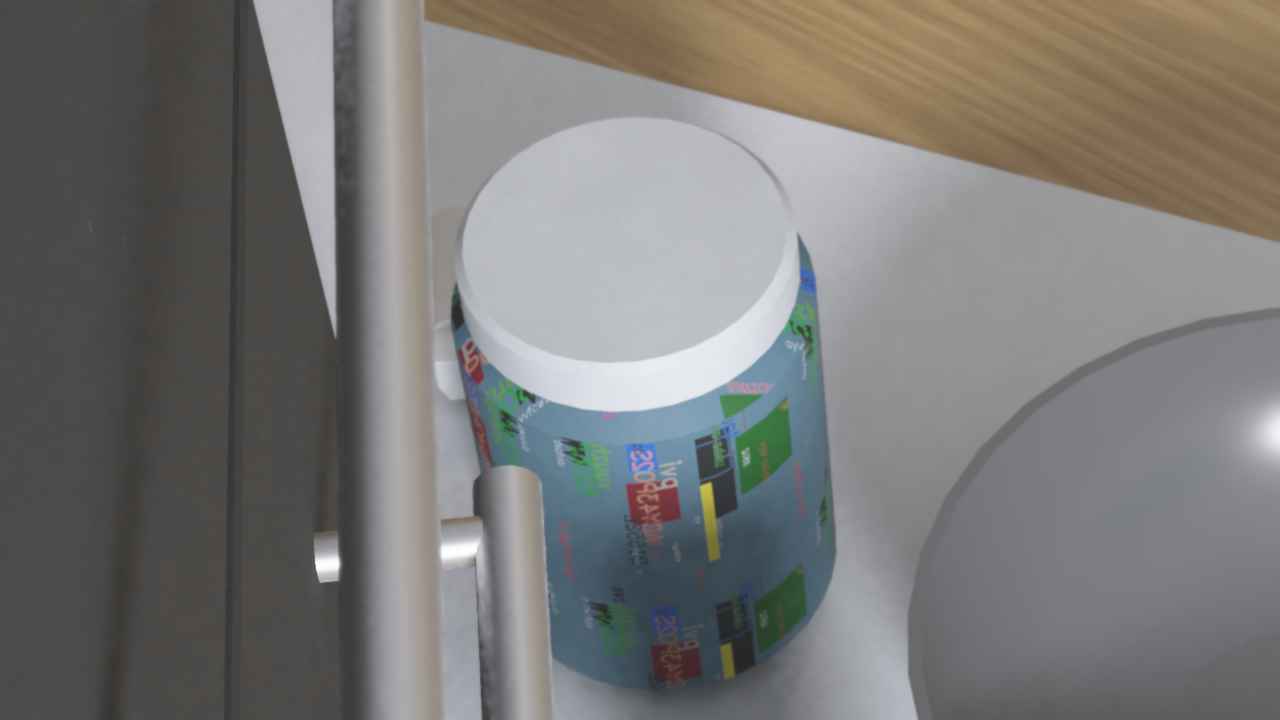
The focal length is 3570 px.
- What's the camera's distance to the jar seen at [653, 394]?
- It's 71.5cm away.
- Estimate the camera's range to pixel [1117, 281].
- Its depth is about 86.0cm.
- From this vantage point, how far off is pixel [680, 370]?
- That's 71.1cm.
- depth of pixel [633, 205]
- I'd say 73.6cm.
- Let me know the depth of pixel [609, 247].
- About 72.9cm.
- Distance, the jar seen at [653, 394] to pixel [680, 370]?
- I'd say 0.8cm.
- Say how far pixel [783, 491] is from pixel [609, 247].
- Best guess: 6.8cm.
